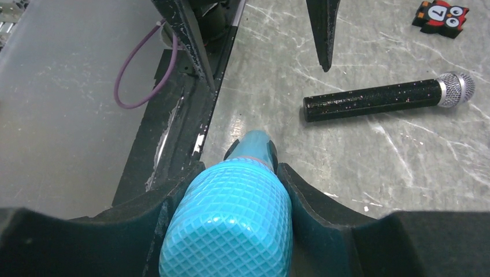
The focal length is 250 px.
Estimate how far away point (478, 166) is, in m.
0.343
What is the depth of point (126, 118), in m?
0.440
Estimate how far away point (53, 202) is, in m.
0.409
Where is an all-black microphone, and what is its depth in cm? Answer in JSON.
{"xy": [444, 92], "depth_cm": 34.0}
